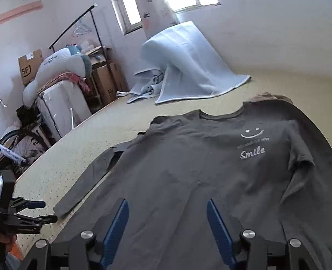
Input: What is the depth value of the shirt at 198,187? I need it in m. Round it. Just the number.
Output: 0.30
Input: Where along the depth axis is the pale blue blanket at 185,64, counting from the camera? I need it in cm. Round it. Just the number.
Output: 87
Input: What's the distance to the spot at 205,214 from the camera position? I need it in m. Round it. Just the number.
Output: 0.25
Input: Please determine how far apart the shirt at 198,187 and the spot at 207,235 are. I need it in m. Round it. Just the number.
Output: 0.10
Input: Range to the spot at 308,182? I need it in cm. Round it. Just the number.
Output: 21
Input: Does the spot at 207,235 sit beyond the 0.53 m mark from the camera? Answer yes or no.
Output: No.
